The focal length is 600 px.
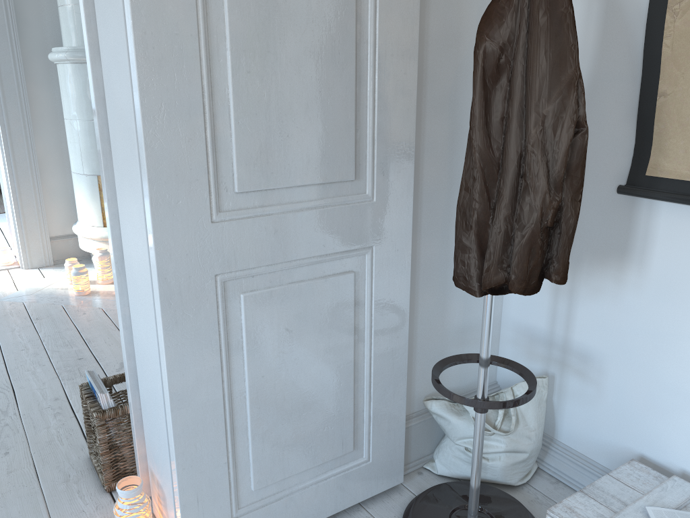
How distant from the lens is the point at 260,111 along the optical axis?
123cm

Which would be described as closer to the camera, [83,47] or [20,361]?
[20,361]

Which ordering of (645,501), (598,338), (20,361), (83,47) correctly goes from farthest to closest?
(83,47), (20,361), (598,338), (645,501)

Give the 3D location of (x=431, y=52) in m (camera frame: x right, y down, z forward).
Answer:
(0.22, -0.56, 1.55)

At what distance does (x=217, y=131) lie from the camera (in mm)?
1198

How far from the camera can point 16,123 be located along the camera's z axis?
143 inches

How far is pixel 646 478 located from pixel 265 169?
1215 millimetres

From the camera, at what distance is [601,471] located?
1740mm

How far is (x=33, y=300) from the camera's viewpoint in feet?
10.9

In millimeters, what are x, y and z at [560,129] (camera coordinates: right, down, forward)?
(412, -267, 1140)

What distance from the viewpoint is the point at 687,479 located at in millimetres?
1542

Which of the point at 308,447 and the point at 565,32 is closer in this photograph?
the point at 565,32

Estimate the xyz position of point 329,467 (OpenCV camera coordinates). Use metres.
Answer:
(-0.04, 0.53, 1.60)

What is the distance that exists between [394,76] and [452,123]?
31cm

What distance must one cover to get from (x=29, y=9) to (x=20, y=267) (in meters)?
1.59

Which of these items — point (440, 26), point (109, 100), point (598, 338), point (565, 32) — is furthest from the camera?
point (598, 338)

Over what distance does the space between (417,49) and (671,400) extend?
110 cm

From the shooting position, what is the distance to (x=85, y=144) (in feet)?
11.5

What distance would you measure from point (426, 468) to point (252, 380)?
77cm

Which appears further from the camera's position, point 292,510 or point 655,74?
point 292,510

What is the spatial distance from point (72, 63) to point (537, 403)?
3056mm

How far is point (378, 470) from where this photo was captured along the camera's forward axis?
1705 millimetres

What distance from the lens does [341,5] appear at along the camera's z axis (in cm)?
128
